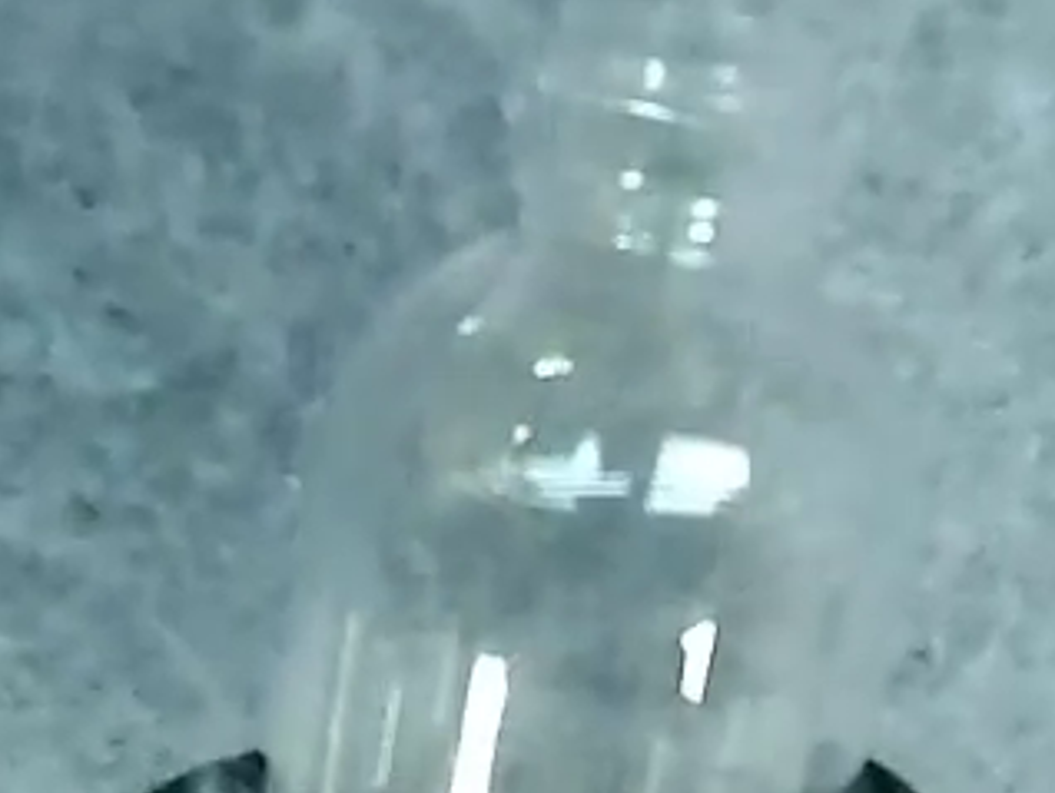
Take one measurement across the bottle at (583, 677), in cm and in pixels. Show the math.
Physical span: about 5.0 cm
Opposite edges: (288, 633), (866, 720)
Apparent span = sqrt((866 - 288)^2 + (720 - 633)^2) = 585 px
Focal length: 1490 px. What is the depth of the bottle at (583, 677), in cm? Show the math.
Depth = focal length * physical span / apparent span = 1490 * 5.0 / 585 = 12.7 cm
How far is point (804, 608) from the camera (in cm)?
12.1
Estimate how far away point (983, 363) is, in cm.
12.0
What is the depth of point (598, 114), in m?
0.11
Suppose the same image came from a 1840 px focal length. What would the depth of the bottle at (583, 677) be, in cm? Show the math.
Depth = focal length * physical span / apparent span = 1840 * 5.0 / 585 = 15.7 cm
